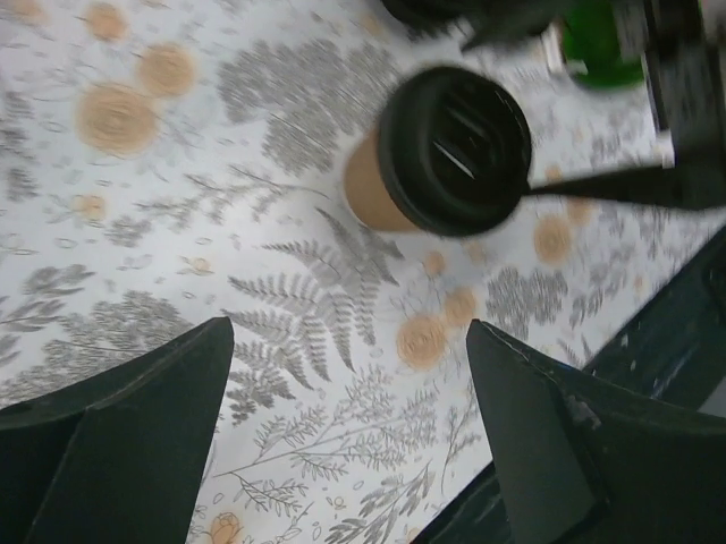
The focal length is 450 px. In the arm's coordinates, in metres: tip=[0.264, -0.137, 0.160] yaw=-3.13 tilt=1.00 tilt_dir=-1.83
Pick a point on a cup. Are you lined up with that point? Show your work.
Cup: pixel (452, 147)
Spot straight below the gripper: (264, 317)
Gap right in the image ≈ 0.064 m
Gap up in the image ≈ 0.082 m
Image right, in the arm's axes = (cos(yaw), sin(yaw)) = (cos(-3.13), sin(-3.13)) = (-1.000, -0.012)
Image up, in the arm's axes = (-sin(yaw), cos(yaw)) = (0.012, -1.000)
Move = gap right · image right + gap up · image up = 0.064 · (-1.000, -0.012) + 0.082 · (0.012, -1.000) = (-0.063, -0.083) m
New position = tip + move = (0.264, -0.137) + (-0.063, -0.083) = (0.201, -0.220) m
Length of the move = √((-0.063)² + (-0.083)²) = 0.104 m
Lined up (within 0.02 m)? 0.104 ≥ 0.02, so no
